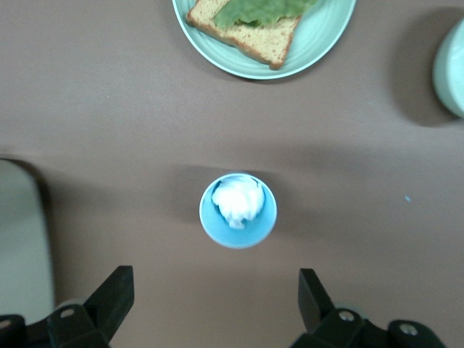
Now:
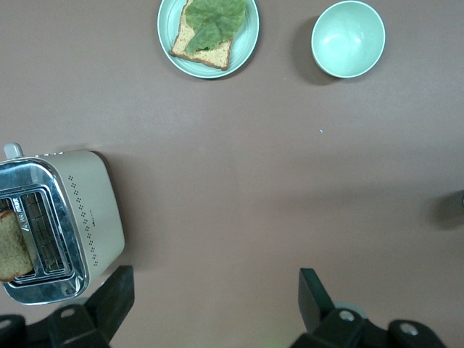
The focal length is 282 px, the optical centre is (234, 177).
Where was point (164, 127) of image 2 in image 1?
[151, 145]
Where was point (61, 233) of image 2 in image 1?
out of view
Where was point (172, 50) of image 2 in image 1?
[190, 13]
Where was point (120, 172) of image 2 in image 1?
[65, 204]
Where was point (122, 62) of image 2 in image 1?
[96, 18]
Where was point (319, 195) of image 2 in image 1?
[379, 295]
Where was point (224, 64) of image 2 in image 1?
[278, 59]
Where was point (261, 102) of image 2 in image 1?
[323, 135]
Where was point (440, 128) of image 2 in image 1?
out of view
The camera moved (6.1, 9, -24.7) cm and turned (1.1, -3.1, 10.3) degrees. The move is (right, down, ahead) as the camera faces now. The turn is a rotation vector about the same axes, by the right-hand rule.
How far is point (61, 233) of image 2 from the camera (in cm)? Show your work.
Same point in image 1: out of view, so can't triangulate
Estimated depth ≈ 45.8 cm
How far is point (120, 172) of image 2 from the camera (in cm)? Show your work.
Same point in image 1: (65, 204)
Lens distortion: small
Corrected for the turn = (65, 204) rotated by (-1.1, 3.1, -10.3) degrees = (92, 236)
Disparity in y = 236 − 172 = 64 px
Pixels from centre = 236 − 177 = 59 px
Depth = (focal length × move down − pixels from centre × move ahead) ÷ disparity = (282 × 9 − 59 × (-24.7)) ÷ 64 = (2538 − (-1457.3)) ÷ 64 = 3995.3 ÷ 64 = 62.4 cm
